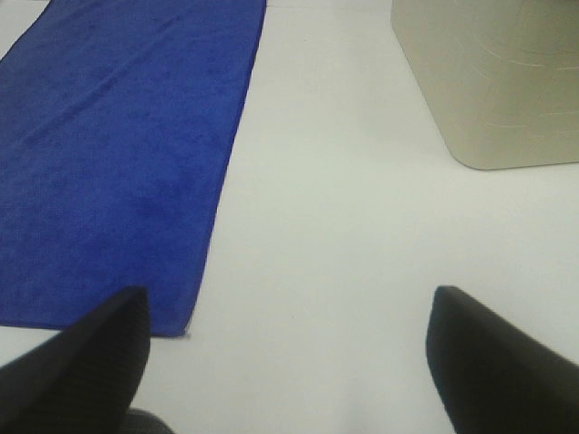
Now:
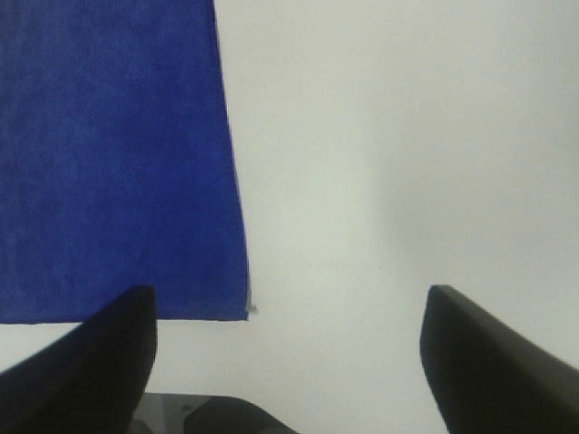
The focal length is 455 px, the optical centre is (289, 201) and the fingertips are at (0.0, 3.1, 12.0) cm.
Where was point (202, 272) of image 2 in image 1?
[157, 302]
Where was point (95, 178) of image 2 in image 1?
[101, 227]
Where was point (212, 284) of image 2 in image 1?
[163, 311]
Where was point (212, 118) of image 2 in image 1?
[207, 209]
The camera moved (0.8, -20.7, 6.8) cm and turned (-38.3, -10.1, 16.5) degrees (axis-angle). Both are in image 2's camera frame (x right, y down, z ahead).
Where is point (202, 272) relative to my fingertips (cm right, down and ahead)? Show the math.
In image 1: (157, 302)
Lens distortion: small
Without the rotation = (157, 302) rotated by (38.3, 10.1, -16.5) degrees = (226, 11)
Parallax in y = 11 − 272 = -261 px
Pixels from centre = 11 − 201 = -190 px
Depth = (focal length × move down − pixels from centre × move ahead) / parallax = (455 × (-20.7) − (-190) × 6.8) / (-261) = (-9418.5 − (-1292)) / (-261) = -8126.5 / (-261) = 31.1 cm
Right of the camera = (x − centre x) × depth / focal length = (202 − 289) × 31.1 / 455 = -5.9 cm
Down from the camera = (y − centre y) × depth / focal length = (272 − 201) × 31.1 / 455 = 4.9 cm
From the fingertips = (right, down, depth) − fingertips = (-5.9, 4.9, 31.1) − (0.0, 3.1, 12.0) = (-5.9, 1.8, 19.1) cm
Is that point where the fingertips would close? no
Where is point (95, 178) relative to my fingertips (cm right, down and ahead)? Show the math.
In image 1: (101, 227)
Lens distortion: small
Without the rotation = (101, 227) rotated by (38.3, 10.1, -16.5) degrees = (137, -51)
Parallax in y = -51 − 178 = -229 px
Pixels from centre = -51 − 201 = -252 px
Depth = (focal length × move down − pixels from centre × move ahead) / parallax = (455 × (-20.7) − (-252) × 6.8) / (-229) = (-9418.5 − (-1713.6)) / (-229) = -7704.9 / (-229) = 33.6 cm
Right of the camera ≈ -14.2 cm
Down from the camera ≈ -1.7 cm
From the fingertips = (right, down, depth) − fingertips = (-14.2, -1.7, 33.6) − (0.0, 3.1, 12.0) = (-14.2, -4.8, 21.6) cm
Is that point where the fingertips would close? no
